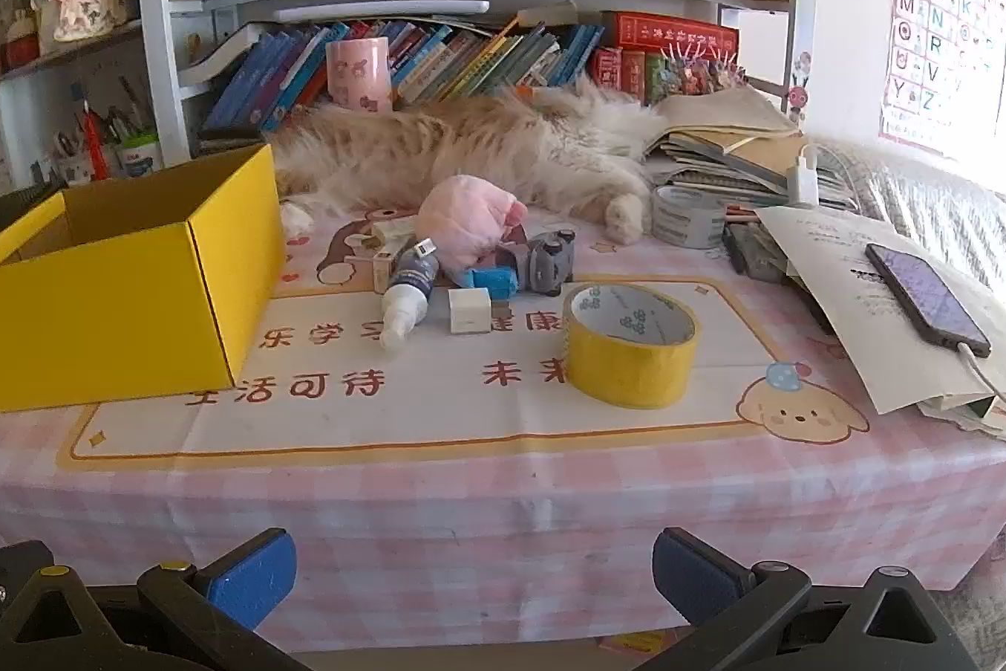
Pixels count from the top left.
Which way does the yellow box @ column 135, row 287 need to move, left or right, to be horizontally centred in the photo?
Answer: right
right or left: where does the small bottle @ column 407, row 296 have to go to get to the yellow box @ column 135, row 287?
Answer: left
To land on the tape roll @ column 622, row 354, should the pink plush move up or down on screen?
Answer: down
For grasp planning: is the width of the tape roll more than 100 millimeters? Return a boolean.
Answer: false
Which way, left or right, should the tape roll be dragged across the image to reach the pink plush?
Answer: left
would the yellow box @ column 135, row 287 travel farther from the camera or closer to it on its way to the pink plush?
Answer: farther
